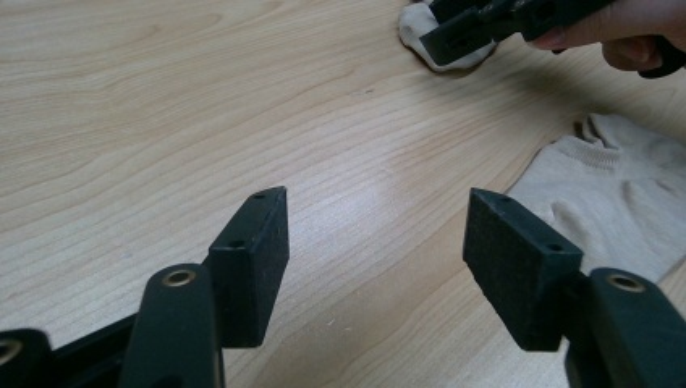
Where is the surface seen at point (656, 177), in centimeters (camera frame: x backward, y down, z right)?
(-21.5, -1.1, 19.3)

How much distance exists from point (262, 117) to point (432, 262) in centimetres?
12.0

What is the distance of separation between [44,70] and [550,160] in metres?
0.296

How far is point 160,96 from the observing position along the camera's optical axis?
196mm

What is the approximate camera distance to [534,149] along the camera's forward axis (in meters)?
0.218

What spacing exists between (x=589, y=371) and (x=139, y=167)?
18.2cm

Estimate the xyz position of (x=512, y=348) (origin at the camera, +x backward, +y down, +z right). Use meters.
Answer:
(-0.146, 0.065, 0.071)

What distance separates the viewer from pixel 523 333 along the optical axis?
0.243ft

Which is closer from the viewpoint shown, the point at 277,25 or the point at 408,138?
the point at 408,138

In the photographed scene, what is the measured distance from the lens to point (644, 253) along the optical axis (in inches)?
7.17

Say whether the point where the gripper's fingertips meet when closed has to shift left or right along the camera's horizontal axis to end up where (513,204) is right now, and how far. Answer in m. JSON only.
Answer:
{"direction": "right", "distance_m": 0.034}

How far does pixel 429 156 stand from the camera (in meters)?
0.202

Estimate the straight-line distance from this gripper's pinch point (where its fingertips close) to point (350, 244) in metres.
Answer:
0.051

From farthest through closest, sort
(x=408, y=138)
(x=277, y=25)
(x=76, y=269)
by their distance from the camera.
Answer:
(x=277, y=25)
(x=408, y=138)
(x=76, y=269)

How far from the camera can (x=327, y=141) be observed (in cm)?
19.5

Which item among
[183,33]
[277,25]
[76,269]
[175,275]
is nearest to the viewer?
[175,275]

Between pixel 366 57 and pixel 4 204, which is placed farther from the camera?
pixel 366 57

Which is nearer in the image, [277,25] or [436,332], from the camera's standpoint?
[436,332]

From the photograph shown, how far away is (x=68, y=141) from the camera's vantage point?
169 mm

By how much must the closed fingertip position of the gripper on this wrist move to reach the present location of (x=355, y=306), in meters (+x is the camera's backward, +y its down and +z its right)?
(-0.032, 0.039, -0.005)

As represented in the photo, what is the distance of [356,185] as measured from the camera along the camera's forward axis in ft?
0.596

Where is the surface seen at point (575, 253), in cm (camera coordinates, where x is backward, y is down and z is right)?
(-6.8, 1.1, 4.5)

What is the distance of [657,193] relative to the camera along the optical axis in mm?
205

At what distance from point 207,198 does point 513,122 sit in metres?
0.194

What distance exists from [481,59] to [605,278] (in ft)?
0.773

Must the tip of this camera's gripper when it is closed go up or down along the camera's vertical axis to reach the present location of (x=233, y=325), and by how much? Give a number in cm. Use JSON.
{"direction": "down", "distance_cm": 2.0}

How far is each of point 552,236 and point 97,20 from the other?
0.280 meters
